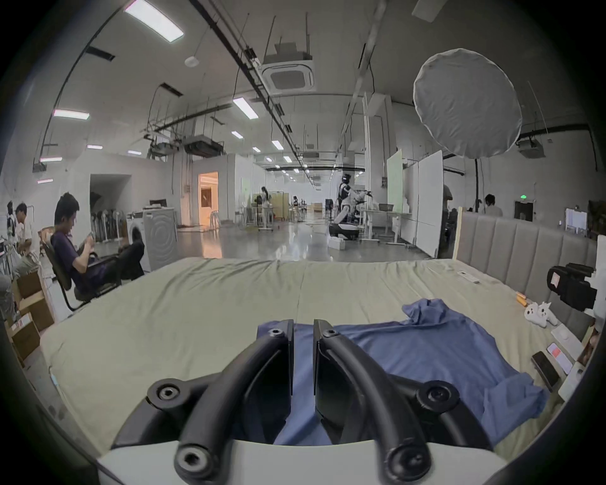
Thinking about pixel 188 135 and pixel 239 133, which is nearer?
pixel 188 135

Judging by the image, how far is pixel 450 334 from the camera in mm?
360

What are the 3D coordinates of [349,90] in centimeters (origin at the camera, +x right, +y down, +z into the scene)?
(154.9, -511.5, 447.4)

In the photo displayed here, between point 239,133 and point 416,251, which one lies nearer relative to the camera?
point 416,251

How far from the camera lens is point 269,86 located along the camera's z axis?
2616mm

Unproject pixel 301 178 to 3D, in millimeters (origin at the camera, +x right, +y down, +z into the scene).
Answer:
(-58, -2734, 7309)

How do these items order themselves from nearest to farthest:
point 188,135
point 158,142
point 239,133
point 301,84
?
point 301,84 < point 158,142 < point 188,135 < point 239,133

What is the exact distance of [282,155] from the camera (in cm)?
741.3

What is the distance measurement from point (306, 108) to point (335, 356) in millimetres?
7763

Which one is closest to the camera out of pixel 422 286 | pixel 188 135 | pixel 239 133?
pixel 422 286

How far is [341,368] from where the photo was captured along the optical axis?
6.3 cm

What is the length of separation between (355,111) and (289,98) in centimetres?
251.3

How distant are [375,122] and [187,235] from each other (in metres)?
7.38

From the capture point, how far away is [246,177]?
7264 mm

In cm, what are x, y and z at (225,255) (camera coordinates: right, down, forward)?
(-140.6, 21.5, 307.4)

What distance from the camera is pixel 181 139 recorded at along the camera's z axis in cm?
522.4

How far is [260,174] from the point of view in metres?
7.48

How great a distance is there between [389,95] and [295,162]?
4.86 meters

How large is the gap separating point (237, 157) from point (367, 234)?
230.32 inches

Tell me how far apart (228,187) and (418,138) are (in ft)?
26.22

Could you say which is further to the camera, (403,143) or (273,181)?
(273,181)

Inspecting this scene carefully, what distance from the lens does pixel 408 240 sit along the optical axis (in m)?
3.60

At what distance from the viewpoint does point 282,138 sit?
6.83 m
